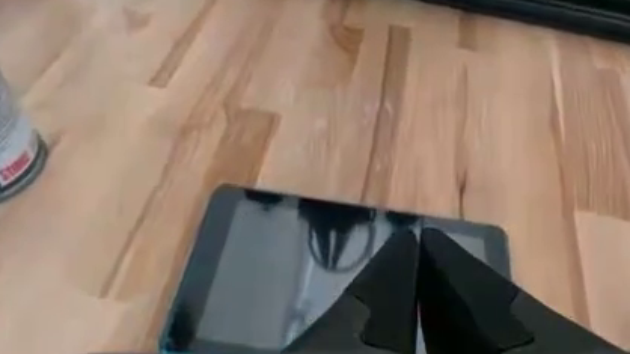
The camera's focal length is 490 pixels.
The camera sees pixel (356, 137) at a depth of 36.5 cm.
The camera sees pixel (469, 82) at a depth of 41.0 cm.
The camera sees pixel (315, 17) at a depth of 45.3 cm.
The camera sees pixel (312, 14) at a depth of 45.6 cm.
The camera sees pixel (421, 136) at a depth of 36.9 cm.
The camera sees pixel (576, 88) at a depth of 41.4 cm.
